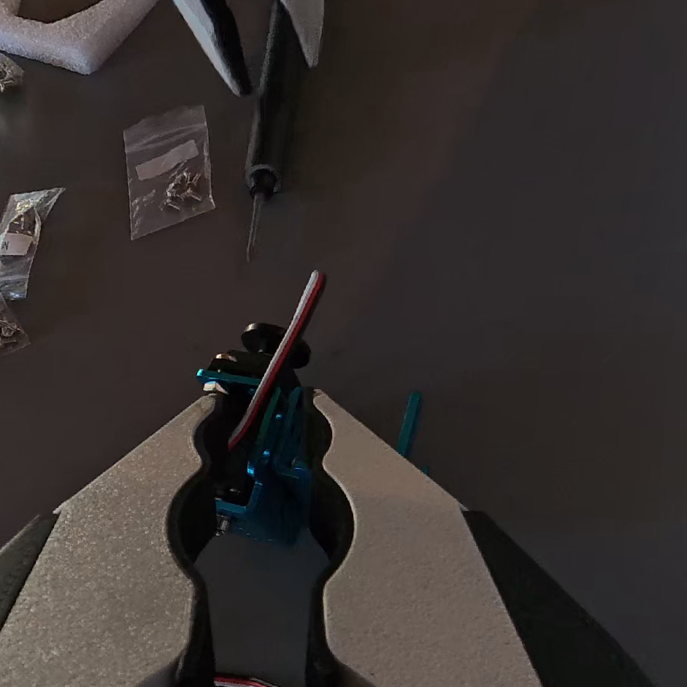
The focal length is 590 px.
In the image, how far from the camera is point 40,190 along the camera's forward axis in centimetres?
29.0

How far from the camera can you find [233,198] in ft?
0.865

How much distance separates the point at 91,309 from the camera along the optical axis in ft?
0.805

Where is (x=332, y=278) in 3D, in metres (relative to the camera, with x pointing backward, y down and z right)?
(-0.233, -0.022, -0.007)

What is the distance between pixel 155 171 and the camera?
28.1cm

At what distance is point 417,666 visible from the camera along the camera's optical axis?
0.066 metres

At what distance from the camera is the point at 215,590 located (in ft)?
0.575

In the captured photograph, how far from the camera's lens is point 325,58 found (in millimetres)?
297

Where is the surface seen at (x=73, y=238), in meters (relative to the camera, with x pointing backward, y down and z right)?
(-0.269, -0.046, -0.126)

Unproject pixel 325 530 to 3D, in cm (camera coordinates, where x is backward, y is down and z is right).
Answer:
(-10.3, 3.5, -0.4)

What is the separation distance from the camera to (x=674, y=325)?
0.661ft

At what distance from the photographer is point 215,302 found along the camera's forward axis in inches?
9.30
